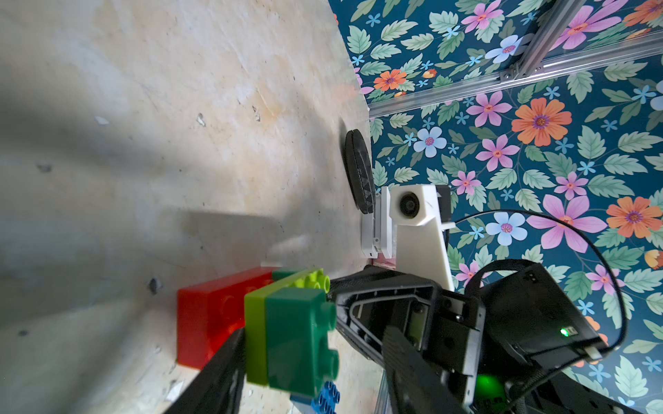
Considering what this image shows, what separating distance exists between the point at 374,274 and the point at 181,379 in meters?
0.128

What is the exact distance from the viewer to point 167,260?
0.339ft

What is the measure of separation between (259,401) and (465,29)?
27.96 inches

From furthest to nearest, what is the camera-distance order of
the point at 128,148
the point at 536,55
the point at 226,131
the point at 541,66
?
the point at 541,66
the point at 536,55
the point at 226,131
the point at 128,148

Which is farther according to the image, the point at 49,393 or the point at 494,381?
the point at 494,381

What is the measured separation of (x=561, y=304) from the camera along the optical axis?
0.515 feet

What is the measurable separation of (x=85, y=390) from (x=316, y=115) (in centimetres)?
27.9

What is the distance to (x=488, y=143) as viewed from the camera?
2.192ft

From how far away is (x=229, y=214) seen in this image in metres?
0.140

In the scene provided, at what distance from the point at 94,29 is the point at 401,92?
29.79 inches

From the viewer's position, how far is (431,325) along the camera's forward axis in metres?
0.153

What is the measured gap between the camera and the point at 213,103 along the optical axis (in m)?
0.135

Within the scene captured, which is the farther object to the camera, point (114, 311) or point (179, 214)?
point (179, 214)

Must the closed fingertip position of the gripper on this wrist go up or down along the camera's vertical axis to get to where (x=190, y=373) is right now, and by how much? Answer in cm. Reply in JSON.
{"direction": "down", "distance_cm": 2.3}

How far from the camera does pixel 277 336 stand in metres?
0.084

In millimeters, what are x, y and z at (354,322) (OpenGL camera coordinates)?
(21, -65, -142)

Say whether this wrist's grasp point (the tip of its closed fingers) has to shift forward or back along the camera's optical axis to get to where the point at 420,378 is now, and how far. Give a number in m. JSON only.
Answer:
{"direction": "back", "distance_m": 0.028}

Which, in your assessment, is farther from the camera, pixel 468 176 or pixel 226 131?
pixel 468 176

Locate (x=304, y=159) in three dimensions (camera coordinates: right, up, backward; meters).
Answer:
(-0.017, 0.048, -0.246)

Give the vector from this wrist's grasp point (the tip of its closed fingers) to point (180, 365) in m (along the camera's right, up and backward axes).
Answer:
(-0.063, -0.015, -0.008)

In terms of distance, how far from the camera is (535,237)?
0.616 metres

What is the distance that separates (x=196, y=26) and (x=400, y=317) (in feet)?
0.678

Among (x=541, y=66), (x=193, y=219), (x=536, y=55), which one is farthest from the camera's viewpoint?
(x=541, y=66)

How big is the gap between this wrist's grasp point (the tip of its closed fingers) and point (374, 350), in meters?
0.077

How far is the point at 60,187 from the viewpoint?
0.241 feet

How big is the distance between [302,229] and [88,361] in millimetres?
165

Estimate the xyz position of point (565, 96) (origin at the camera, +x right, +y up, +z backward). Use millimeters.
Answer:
(649, 277, -611)
